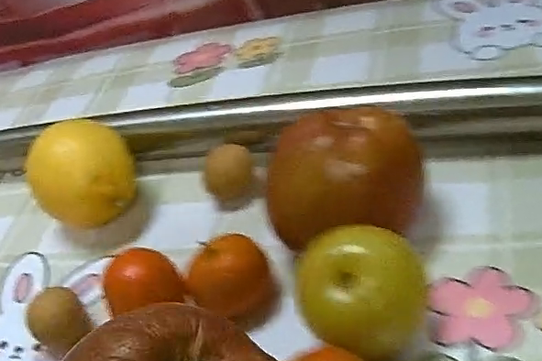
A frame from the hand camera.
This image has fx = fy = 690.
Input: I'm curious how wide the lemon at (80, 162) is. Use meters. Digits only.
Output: 0.057
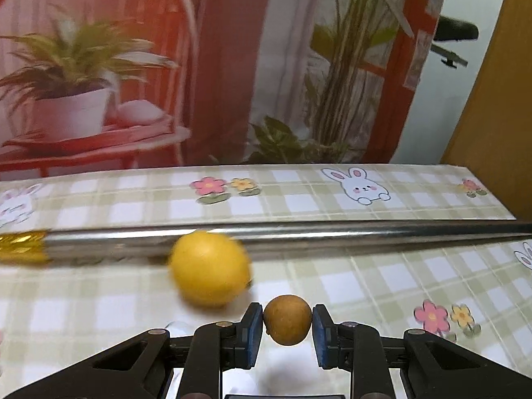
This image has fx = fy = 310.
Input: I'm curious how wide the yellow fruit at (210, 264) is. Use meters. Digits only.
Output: 0.057
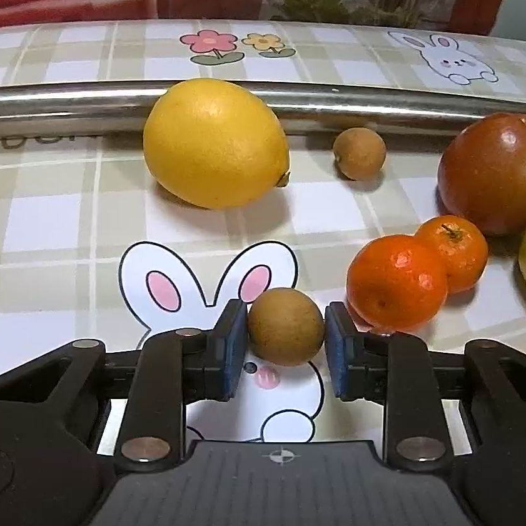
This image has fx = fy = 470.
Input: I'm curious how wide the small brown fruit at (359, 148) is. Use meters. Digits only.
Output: 0.026
